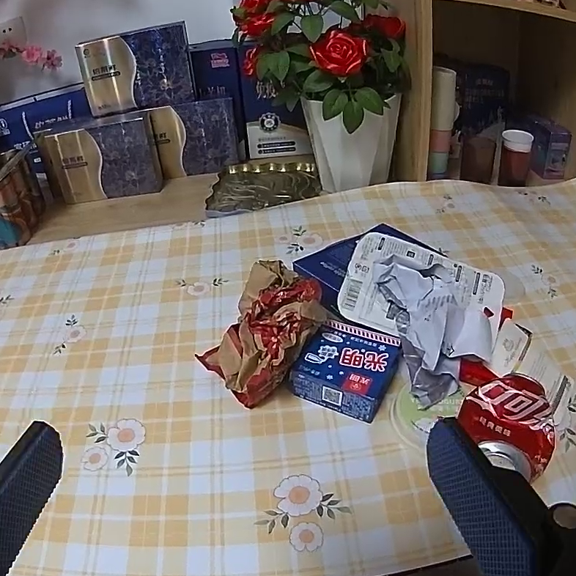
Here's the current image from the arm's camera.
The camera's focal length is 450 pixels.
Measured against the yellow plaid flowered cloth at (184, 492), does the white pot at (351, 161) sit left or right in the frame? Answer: right
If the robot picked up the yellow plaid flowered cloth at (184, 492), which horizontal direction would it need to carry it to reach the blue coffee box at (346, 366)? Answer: right
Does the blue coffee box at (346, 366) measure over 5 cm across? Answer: yes
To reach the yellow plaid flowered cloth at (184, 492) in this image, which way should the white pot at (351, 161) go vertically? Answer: down
